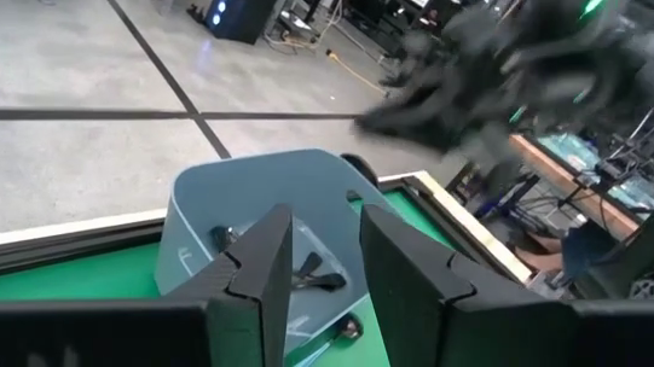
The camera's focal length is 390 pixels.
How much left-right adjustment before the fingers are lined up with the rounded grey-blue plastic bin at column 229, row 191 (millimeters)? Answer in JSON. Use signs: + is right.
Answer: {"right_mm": -80}
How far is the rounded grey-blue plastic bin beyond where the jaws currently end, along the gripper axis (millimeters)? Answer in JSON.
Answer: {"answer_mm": 298}
